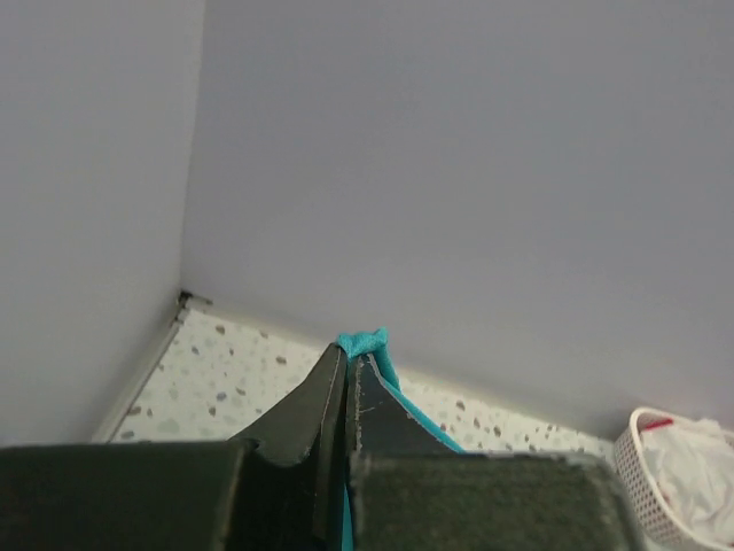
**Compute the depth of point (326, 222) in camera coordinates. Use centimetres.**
Close to 66.5 centimetres.

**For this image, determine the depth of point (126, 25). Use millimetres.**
Roughly 375 millimetres from the viewpoint.

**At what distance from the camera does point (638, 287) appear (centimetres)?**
Looks like 67.8 centimetres.

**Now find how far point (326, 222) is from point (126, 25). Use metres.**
0.347 metres or so.

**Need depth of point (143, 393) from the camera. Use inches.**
I'd say 25.1 inches.

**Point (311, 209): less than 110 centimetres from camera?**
yes

